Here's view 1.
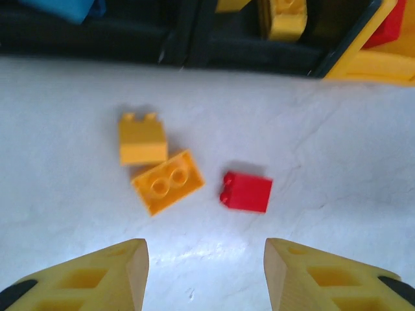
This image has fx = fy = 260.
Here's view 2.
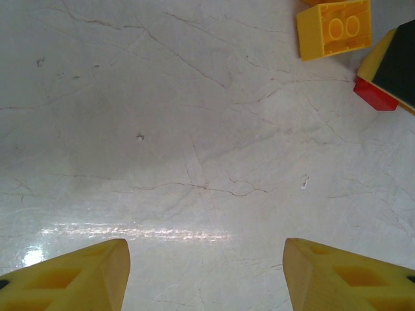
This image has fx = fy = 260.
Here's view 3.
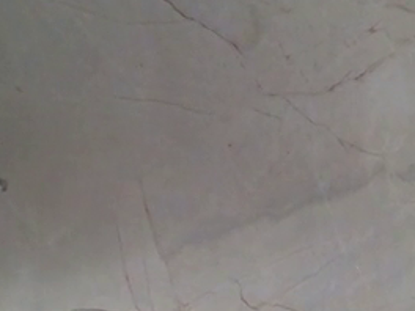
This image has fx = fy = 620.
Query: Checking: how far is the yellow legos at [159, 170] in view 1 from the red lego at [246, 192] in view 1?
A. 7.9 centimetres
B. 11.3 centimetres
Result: A. 7.9 centimetres
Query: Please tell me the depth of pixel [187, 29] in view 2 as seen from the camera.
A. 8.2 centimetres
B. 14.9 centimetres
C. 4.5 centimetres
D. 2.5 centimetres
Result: B. 14.9 centimetres
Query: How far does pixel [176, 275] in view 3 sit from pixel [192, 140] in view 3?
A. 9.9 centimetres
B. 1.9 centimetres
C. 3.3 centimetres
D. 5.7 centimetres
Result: C. 3.3 centimetres
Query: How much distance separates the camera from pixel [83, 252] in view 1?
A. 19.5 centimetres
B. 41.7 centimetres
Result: A. 19.5 centimetres
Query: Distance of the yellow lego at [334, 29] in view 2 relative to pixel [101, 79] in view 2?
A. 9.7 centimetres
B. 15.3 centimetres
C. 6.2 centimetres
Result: B. 15.3 centimetres
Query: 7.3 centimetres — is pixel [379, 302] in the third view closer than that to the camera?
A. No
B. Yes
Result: A. No
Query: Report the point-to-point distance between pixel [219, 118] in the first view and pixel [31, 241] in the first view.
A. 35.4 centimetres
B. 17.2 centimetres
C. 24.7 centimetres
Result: B. 17.2 centimetres
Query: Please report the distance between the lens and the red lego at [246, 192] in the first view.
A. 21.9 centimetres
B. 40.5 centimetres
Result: A. 21.9 centimetres
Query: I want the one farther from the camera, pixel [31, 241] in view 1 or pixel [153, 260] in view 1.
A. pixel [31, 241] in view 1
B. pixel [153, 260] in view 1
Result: B. pixel [153, 260] in view 1
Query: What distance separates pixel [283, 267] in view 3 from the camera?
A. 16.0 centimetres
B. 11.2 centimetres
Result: A. 16.0 centimetres
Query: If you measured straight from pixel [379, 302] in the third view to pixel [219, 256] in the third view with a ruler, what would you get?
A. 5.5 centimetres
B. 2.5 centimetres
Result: A. 5.5 centimetres
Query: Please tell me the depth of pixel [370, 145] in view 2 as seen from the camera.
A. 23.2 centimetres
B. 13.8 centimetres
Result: A. 23.2 centimetres
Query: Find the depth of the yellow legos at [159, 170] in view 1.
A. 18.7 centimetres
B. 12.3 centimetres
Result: A. 18.7 centimetres
